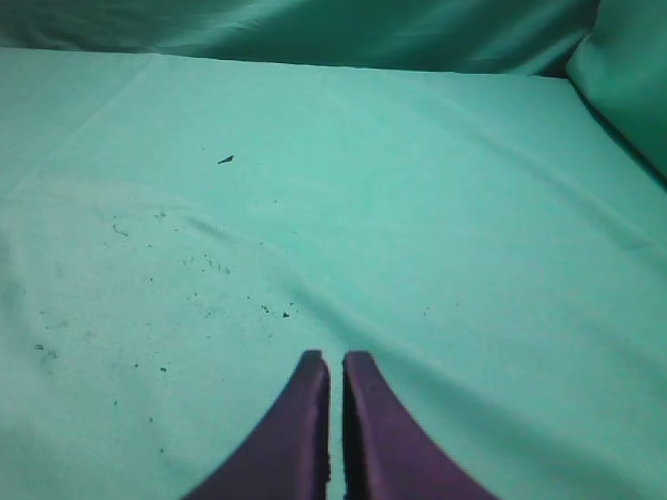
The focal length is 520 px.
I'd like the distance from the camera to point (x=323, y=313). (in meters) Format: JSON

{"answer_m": 0.328}

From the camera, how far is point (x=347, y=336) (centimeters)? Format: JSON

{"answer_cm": 31.3}

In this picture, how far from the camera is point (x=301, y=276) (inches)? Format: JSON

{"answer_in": 13.9}

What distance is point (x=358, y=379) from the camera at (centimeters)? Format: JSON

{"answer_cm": 10.0}

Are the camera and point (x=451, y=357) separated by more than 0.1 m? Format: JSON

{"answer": true}

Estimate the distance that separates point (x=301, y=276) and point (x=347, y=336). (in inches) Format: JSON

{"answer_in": 2.4}

